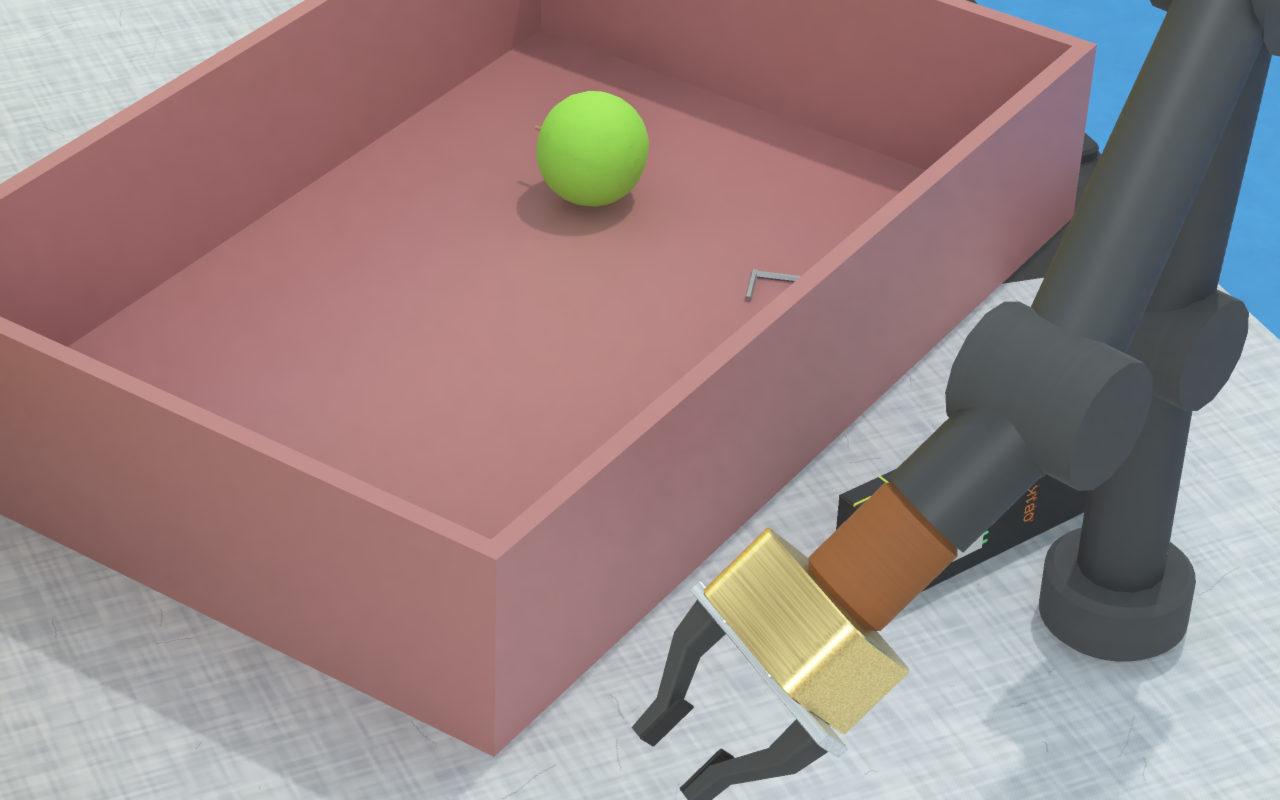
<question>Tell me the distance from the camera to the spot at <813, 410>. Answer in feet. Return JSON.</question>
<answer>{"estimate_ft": 5.4}</answer>
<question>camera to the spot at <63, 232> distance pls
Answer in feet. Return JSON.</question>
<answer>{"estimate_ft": 5.6}</answer>
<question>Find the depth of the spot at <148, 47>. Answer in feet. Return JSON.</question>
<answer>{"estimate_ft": 6.6}</answer>
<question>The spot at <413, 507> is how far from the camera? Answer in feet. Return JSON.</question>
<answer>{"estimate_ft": 4.7}</answer>
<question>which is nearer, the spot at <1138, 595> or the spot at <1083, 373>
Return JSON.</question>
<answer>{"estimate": "spot at <1083, 373>"}</answer>
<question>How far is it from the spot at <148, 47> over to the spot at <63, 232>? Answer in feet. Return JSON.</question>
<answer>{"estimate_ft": 1.2}</answer>
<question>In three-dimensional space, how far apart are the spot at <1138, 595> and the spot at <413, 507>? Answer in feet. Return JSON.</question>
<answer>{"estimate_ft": 1.2}</answer>
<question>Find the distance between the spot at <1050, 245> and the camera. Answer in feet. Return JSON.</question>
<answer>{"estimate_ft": 6.1}</answer>
